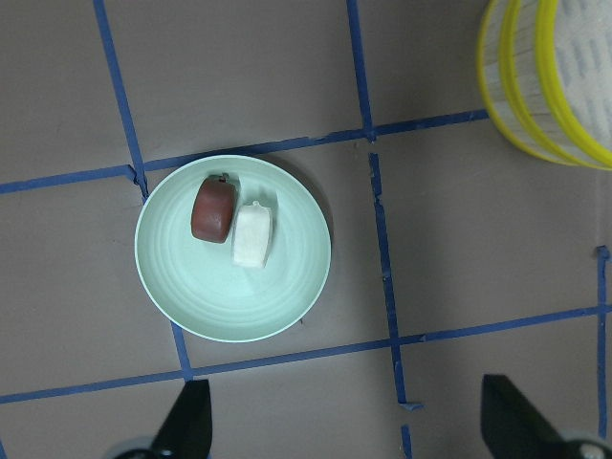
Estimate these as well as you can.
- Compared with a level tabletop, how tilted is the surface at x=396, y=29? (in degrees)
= 0
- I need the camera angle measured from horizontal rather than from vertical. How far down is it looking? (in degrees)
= 77
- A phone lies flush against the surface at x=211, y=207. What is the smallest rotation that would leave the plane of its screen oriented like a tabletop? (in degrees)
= 13
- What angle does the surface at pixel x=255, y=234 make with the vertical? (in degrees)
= 72
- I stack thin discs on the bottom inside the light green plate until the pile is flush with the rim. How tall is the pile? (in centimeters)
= 2.5
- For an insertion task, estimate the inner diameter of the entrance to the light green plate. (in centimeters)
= 18.9
